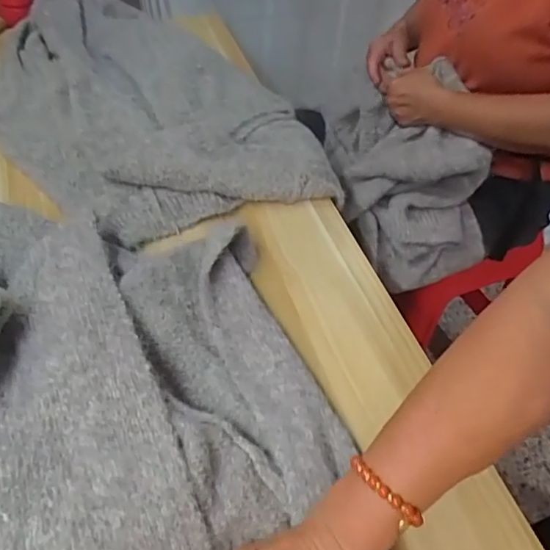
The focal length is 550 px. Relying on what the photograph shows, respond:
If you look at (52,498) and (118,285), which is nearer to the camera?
(52,498)

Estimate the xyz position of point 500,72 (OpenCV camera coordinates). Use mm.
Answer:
(314, -282, 771)

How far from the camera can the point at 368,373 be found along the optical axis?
556 millimetres

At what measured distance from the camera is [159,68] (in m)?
0.748

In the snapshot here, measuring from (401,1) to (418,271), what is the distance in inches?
27.44

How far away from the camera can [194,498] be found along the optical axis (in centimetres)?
38.5

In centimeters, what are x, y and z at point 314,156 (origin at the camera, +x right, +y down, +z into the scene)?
(5.3, -16.0, 74.1)

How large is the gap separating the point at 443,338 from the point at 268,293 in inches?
38.79

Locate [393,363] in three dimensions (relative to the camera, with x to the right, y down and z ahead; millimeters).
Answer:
(122, 91, 564)

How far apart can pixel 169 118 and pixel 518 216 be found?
0.599 meters

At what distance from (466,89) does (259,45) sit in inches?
20.92

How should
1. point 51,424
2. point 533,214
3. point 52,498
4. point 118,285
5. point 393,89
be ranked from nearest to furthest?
point 52,498, point 51,424, point 118,285, point 393,89, point 533,214

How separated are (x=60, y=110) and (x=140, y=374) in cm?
43.2

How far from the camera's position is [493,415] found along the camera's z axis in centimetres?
34.1

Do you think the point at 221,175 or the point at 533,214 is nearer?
the point at 221,175

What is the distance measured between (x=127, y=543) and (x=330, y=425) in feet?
0.642

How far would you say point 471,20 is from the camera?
79.2 centimetres

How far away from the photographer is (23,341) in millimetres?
475

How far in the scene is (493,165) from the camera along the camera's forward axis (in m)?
0.838

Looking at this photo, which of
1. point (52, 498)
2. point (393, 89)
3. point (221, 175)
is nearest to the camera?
point (52, 498)

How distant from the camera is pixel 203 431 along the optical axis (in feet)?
1.388

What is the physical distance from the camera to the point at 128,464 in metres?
0.393

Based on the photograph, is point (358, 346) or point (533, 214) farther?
point (533, 214)
